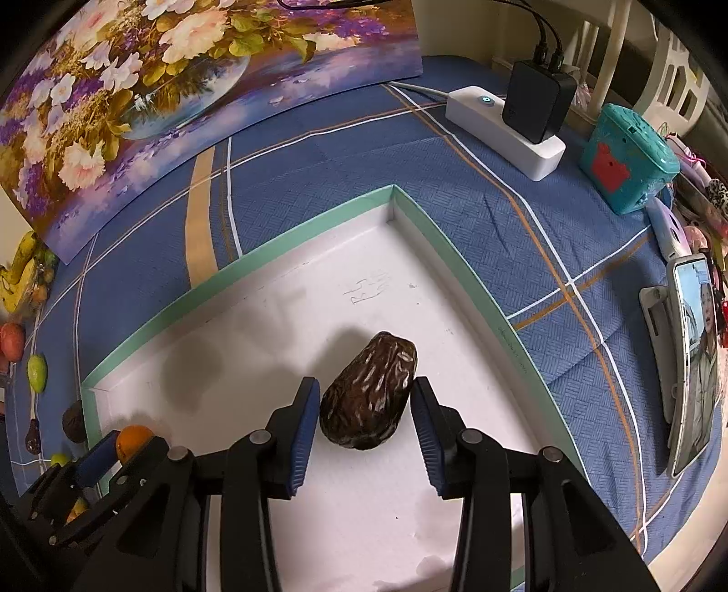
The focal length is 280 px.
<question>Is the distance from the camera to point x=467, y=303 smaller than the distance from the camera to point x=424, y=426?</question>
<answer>No</answer>
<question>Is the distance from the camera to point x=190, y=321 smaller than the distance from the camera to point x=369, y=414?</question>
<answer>No</answer>
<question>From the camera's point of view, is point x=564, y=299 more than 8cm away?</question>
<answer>Yes</answer>
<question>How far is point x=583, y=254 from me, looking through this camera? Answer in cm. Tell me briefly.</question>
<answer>The z-distance from the camera to point x=583, y=254 is 15.1cm.</answer>
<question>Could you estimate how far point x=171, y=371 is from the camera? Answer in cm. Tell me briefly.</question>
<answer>Seen from the camera, point x=171, y=371 lies at a depth of 15.7cm.</answer>
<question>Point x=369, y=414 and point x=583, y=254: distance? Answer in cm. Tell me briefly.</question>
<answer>Going straight from point x=369, y=414 to point x=583, y=254 covers 18.2cm.</answer>
